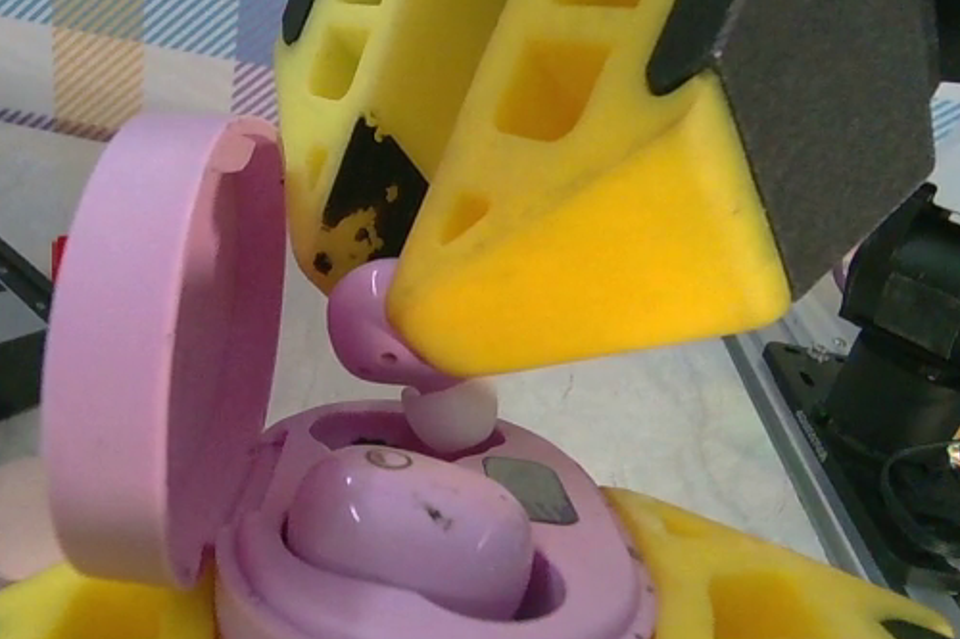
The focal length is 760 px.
If a vertical line swept across the image from left to right, which would it hit last: the lid or the seated earbud near [408, 534]? -> The seated earbud
Which way would a fan aimed from the seated earbud near [408, 534] at the lid push the air, left or right as seen by the camera? -> Left
If a lamp at the camera lit two equally pale objects, which would get more light, the lid or the held earbud near [375, 332]? -> The lid
